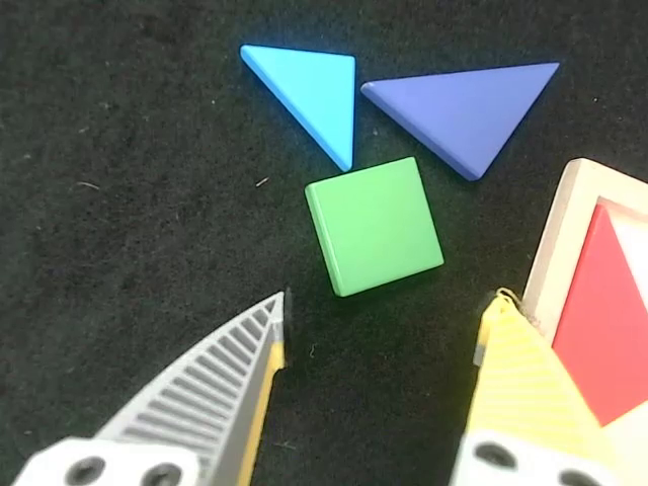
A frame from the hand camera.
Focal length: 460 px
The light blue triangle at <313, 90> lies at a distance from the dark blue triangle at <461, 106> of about two inches.
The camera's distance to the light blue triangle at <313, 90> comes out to five inches.
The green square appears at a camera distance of five inches.
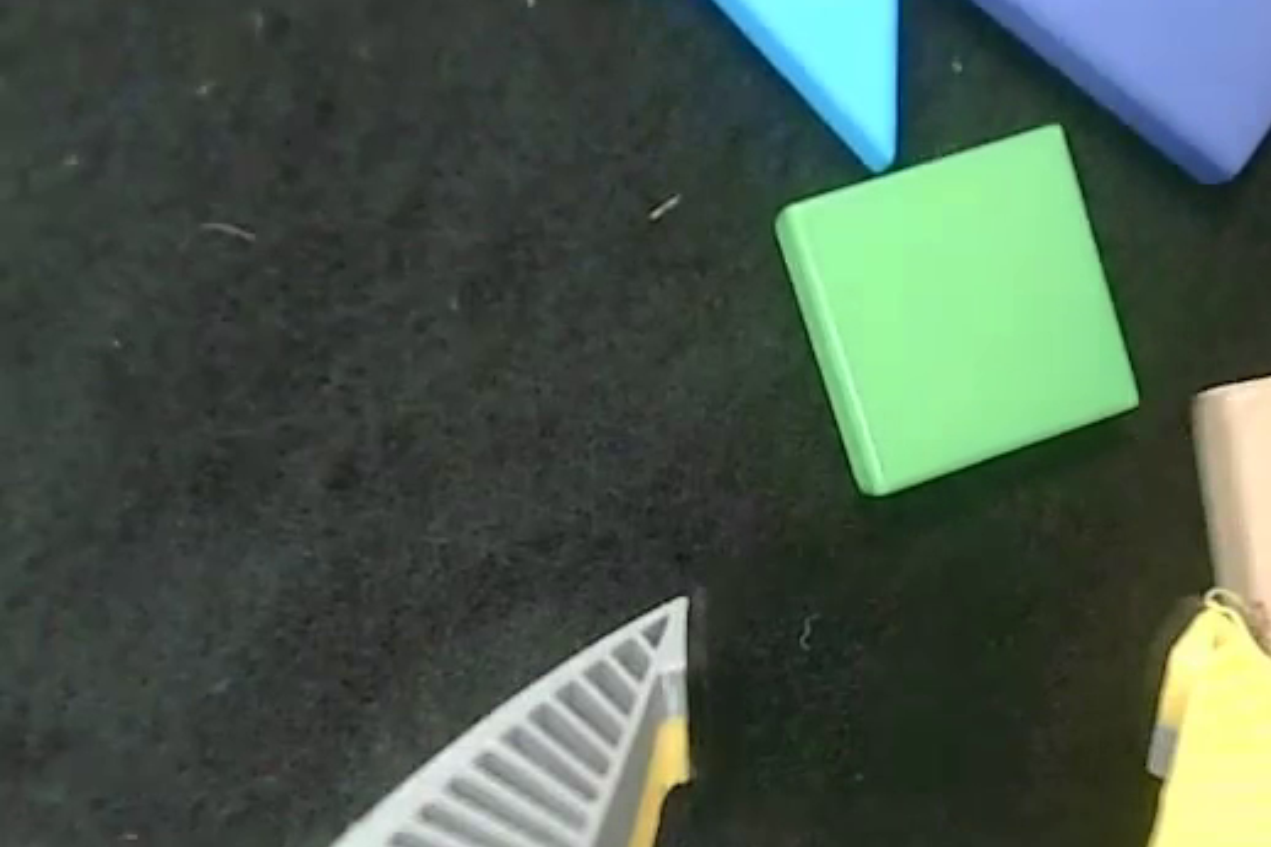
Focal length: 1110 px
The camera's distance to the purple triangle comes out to five inches.
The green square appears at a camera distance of five inches.
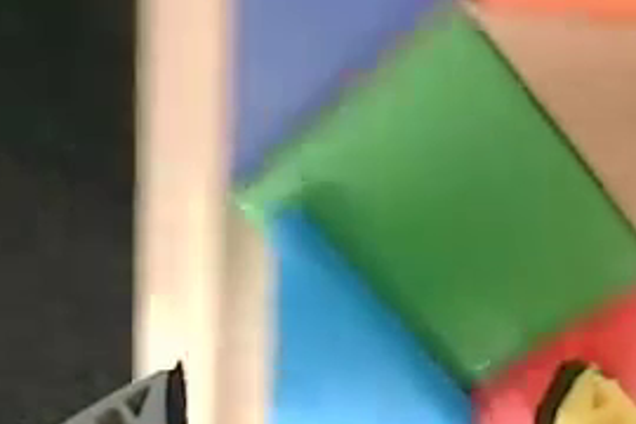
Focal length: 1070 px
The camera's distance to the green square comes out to five inches.
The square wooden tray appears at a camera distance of five inches.
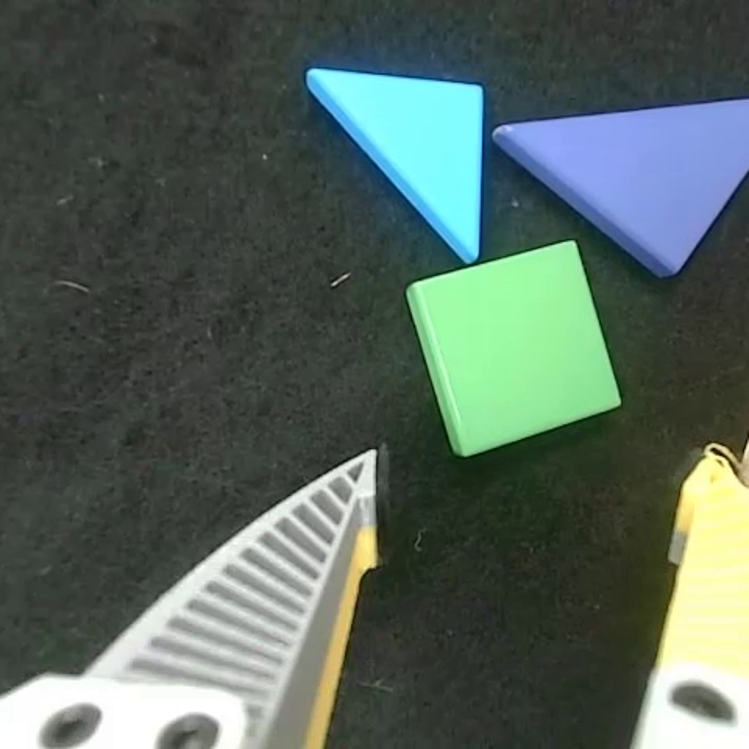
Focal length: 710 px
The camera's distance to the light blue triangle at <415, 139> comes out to five inches.
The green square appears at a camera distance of five inches.
